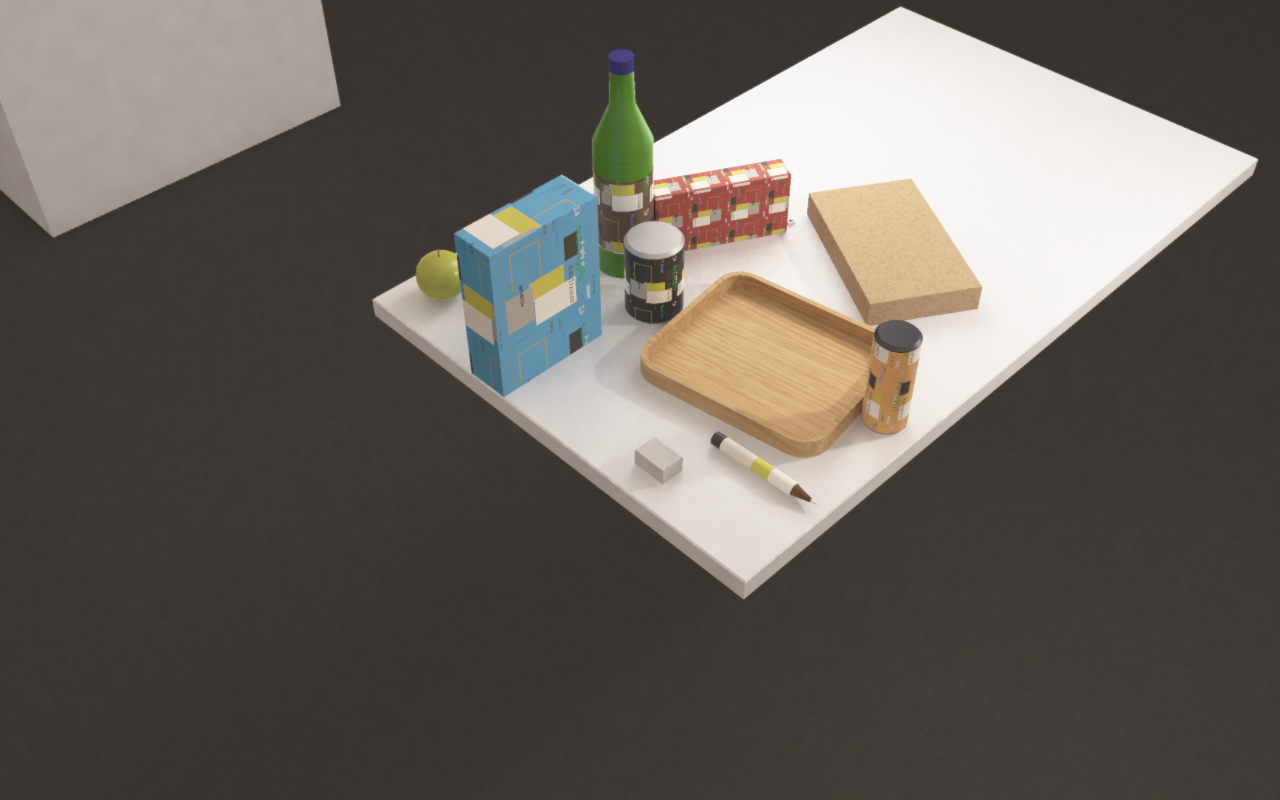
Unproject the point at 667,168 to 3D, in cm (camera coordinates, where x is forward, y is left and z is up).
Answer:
(191.9, -3.9, 33.2)

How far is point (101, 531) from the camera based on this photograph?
2286 mm

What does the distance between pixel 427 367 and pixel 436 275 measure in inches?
36.65

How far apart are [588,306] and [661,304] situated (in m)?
0.10

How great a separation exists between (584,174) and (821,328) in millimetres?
1487

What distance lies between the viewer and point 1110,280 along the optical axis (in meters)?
1.73

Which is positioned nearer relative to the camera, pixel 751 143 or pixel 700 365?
pixel 700 365

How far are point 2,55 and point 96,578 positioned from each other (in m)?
1.10

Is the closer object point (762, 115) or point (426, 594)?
point (762, 115)

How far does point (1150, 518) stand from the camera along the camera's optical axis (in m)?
2.29

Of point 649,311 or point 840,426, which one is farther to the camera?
point 649,311

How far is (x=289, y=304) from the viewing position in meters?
2.72

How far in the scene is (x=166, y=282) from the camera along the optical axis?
9.091ft

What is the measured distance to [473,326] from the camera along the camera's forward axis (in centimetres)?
154.4

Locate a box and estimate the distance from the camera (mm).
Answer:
[892, 252], 1716 mm

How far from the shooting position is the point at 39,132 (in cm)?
273.6

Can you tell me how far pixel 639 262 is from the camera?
63.25 inches

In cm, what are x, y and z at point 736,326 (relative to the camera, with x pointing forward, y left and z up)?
(166.5, -12.0, 9.1)
